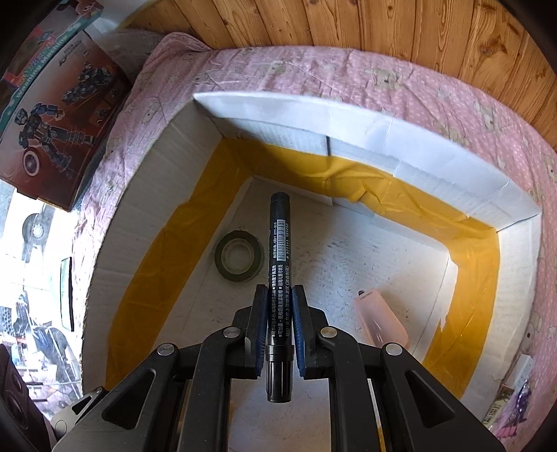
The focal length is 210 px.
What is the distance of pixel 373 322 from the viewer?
0.433 feet

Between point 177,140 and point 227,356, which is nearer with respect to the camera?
point 227,356

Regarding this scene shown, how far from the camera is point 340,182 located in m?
0.144

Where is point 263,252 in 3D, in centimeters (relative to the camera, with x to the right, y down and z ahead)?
(-1.4, 1.6, 19.7)

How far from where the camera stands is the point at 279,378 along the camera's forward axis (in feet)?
0.313

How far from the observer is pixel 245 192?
8.49 inches

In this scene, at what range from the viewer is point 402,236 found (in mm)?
170

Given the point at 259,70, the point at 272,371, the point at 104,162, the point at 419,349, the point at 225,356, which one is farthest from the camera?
the point at 104,162

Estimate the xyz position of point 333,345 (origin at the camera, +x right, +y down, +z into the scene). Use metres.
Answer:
(0.021, 0.042, 0.072)

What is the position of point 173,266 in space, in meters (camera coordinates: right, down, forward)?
(-0.088, 0.026, 0.163)

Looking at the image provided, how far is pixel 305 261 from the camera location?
18.8 cm

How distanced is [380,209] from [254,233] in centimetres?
11.7

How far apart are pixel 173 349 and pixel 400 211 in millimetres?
157

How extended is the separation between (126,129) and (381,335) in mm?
554

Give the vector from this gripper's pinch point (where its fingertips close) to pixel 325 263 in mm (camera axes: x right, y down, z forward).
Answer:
(40, -13, 54)

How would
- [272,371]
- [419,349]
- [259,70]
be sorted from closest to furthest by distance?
[272,371]
[419,349]
[259,70]

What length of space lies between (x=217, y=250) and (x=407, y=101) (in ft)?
0.973

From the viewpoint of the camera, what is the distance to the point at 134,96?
340mm

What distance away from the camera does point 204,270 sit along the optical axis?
0.204 meters

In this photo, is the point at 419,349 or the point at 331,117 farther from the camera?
the point at 419,349

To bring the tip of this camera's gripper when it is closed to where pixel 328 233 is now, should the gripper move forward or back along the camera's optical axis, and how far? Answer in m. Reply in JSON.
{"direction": "forward", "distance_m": 0.060}

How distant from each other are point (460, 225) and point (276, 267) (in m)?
0.126

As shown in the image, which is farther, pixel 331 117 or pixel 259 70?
pixel 259 70

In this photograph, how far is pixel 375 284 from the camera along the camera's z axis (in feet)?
0.550

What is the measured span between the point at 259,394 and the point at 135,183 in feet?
0.676

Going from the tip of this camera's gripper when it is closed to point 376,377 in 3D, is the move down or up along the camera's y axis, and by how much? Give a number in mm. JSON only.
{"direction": "down", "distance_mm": 17}

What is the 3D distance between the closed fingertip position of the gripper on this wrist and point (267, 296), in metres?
0.018
